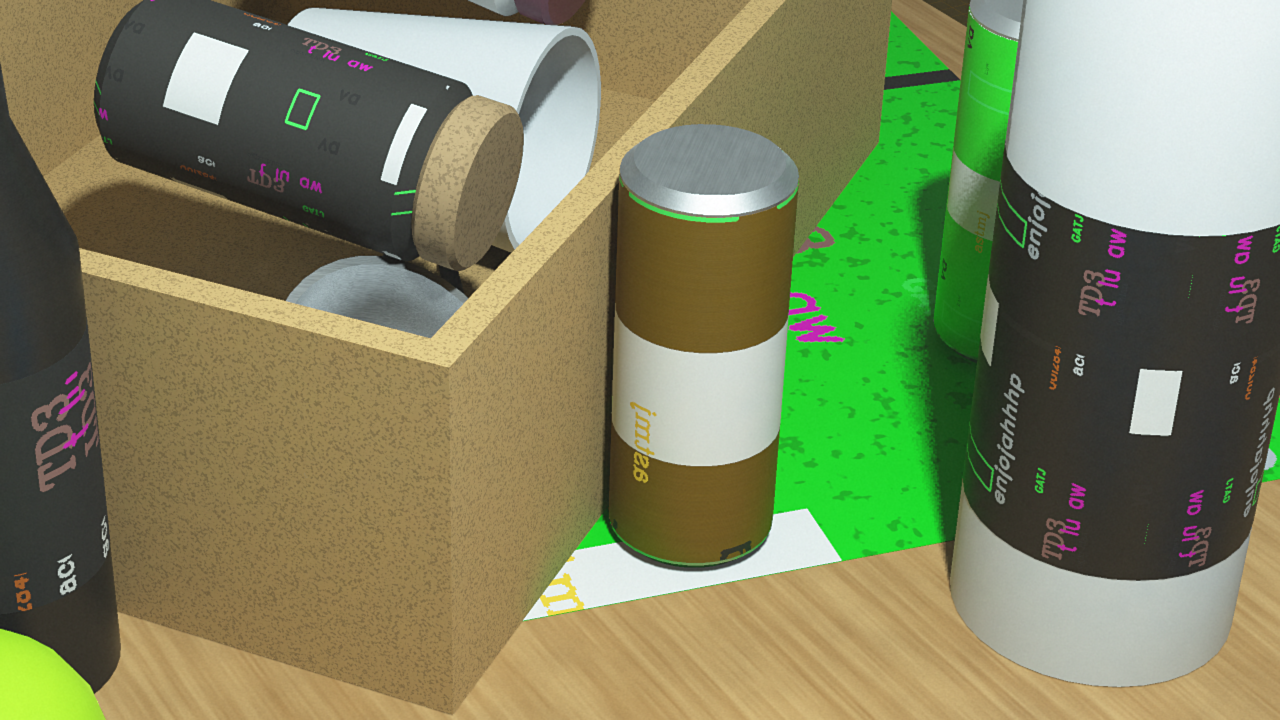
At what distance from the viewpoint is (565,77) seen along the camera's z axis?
37.06 inches

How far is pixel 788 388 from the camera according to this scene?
86.3cm

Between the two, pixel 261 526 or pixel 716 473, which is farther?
pixel 716 473

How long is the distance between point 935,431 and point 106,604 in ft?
0.96

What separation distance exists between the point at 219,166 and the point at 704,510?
0.19 meters

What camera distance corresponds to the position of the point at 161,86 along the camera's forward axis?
2.582 feet

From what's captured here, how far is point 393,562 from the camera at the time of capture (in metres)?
0.69

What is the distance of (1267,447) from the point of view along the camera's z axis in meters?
0.71

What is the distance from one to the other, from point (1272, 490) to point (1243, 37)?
0.808ft

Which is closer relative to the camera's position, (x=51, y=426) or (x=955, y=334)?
(x=51, y=426)

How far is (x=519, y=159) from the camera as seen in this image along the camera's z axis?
81.0 centimetres

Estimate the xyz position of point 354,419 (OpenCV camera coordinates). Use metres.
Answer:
(-0.078, 0.016, 0.669)

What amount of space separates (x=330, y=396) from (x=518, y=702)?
11.4cm

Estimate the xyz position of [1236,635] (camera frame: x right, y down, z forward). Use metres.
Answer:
(0.184, 0.085, 0.755)

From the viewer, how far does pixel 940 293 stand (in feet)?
2.89

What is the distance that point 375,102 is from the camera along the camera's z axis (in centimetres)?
77.4

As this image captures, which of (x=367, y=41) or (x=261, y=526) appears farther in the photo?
(x=367, y=41)

